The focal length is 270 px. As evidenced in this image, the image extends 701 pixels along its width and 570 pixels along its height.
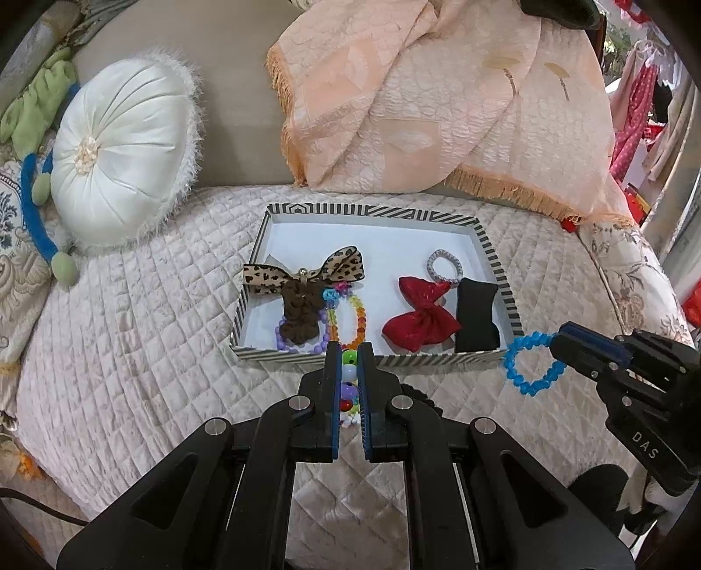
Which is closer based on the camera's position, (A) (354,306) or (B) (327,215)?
(A) (354,306)

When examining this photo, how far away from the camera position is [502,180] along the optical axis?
431 mm

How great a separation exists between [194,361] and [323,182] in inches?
14.39

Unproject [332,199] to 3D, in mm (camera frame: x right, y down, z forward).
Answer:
(-25, -154, 458)

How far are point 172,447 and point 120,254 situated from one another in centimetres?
35.4

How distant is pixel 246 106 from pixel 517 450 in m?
0.552

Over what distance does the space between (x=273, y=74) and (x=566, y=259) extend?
25.79 inches

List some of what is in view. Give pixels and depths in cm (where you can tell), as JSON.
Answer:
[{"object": "purple bracelet", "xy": [302, 348]}, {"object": "blue bead bracelet", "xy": [528, 364]}, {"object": "multicolour bead bracelet", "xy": [348, 386]}, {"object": "orange-rainbow bracelet", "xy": [355, 319]}, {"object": "striped tray", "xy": [508, 302], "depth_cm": 30.8}, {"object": "silver hair tie", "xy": [443, 265]}]

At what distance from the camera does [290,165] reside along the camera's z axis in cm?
42.7

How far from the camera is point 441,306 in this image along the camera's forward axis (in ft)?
0.979

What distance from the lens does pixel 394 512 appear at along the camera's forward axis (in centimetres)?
18.6

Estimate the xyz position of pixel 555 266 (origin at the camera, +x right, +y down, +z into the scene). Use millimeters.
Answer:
(390, -39, 396)

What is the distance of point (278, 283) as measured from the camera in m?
0.309

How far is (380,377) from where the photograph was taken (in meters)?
0.093

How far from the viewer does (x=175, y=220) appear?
0.411 meters

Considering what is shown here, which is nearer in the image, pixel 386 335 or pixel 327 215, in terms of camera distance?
pixel 386 335

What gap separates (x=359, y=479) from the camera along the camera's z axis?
20.7 cm

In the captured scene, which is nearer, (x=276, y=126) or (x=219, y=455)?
(x=219, y=455)
